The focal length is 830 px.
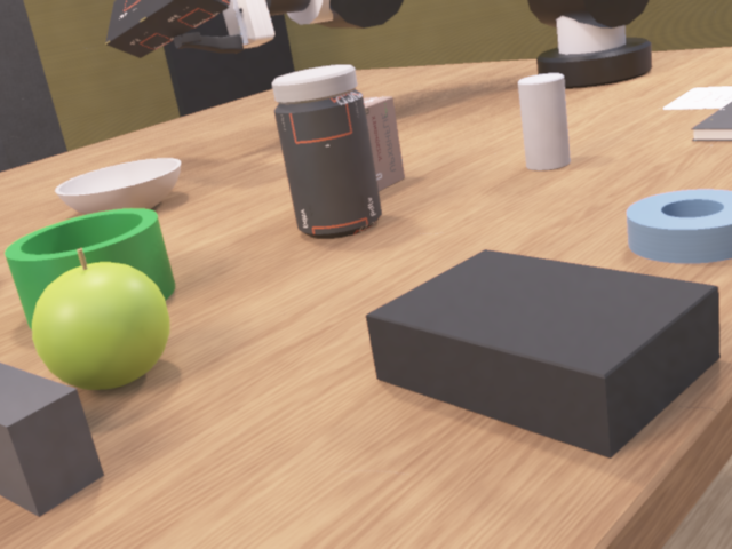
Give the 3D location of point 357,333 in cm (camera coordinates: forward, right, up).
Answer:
(42.7, -0.4, -3.0)

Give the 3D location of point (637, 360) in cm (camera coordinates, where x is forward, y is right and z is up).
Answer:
(29.6, 9.5, -3.0)

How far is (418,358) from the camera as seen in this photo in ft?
1.145

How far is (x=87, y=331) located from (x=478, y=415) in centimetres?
18.1

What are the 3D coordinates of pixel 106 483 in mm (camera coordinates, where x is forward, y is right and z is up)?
(332, -104, -84)

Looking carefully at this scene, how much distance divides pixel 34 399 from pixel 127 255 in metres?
0.181

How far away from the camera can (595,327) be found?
0.316 meters

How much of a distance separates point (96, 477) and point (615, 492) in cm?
20.0

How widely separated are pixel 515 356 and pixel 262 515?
0.108 meters

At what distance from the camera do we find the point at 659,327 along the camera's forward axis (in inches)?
12.12

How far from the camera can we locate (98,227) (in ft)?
1.827

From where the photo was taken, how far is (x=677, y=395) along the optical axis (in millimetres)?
322

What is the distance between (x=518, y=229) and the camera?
0.535 m

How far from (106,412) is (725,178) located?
1.374 ft

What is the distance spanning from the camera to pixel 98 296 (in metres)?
0.384

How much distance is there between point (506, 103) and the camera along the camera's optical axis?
935 millimetres

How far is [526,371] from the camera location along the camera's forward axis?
0.307 metres

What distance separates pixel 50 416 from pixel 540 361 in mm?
185
